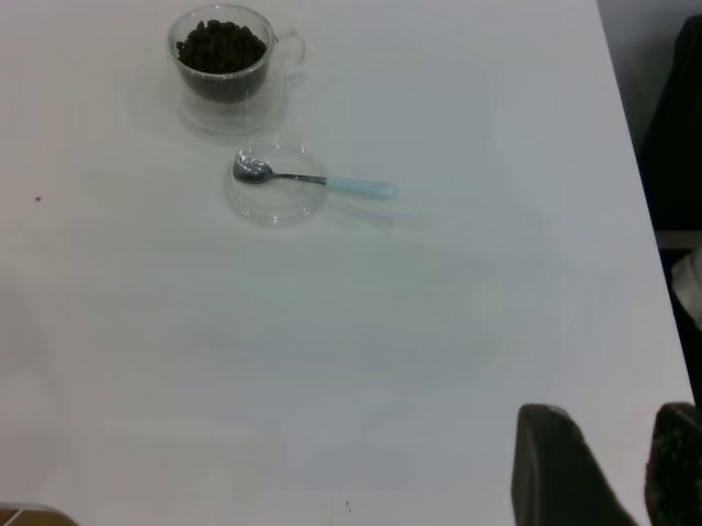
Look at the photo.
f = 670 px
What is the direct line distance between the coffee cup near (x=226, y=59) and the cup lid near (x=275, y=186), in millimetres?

109

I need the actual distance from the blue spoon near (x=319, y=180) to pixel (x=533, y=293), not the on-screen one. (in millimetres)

198

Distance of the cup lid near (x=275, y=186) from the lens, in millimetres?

563

